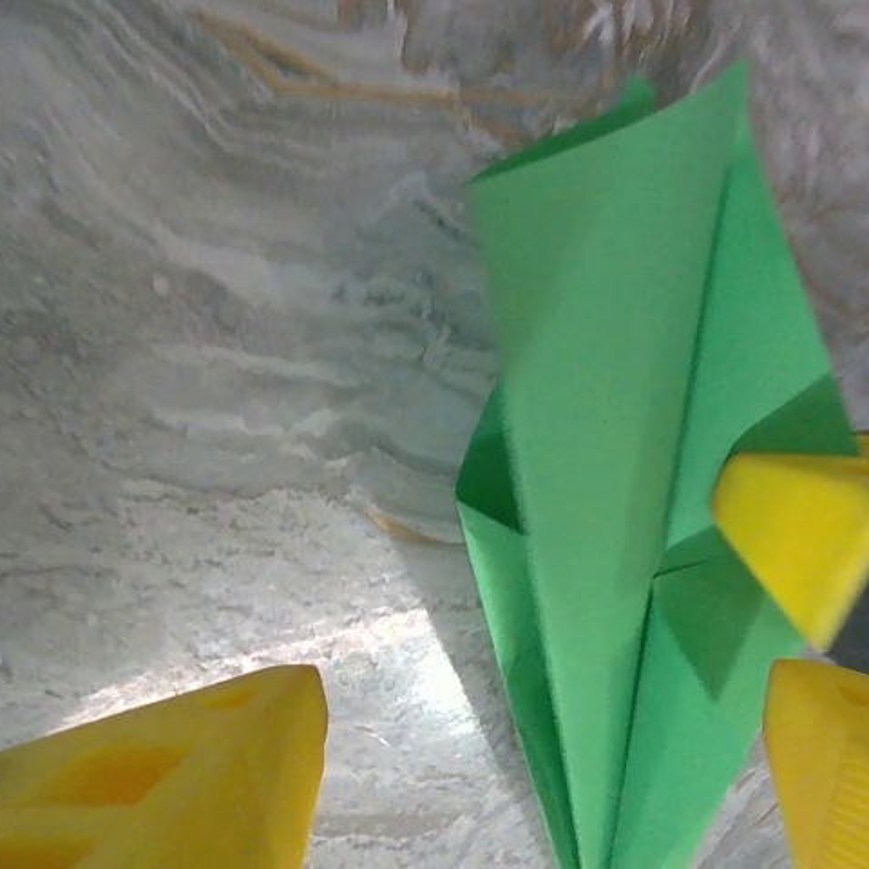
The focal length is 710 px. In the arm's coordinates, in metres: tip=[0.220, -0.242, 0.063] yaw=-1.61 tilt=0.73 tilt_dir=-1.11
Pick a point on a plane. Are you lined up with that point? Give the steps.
Plane: pixel (623, 525)
Going straight down, the gripper lands at: (377, 598)
Offset right in the picture ≈ 0.044 m
Offset up in the picture ≈ 0.012 m
Picture right, in the arm's axes = (cos(yaw), sin(yaw)) = (cos(-1.61), sin(-1.61)) = (-0.039, -0.999)
Picture up, in the arm's axes = (-sin(yaw), cos(yaw)) = (0.999, -0.039)
Move = offset right × picture right + offset up × picture up = 0.044 × (-0.039, -0.999) + 0.012 × (0.999, -0.039) = (0.010, -0.044) m
New position = tip + move = (0.220, -0.242) + (0.010, -0.044) = (0.230, -0.286) m
Length of the move = √(0.010² + (-0.044)²) = 0.045 m
Lined up (within 0.02 m)? 0.045 ≥ 0.02, so no
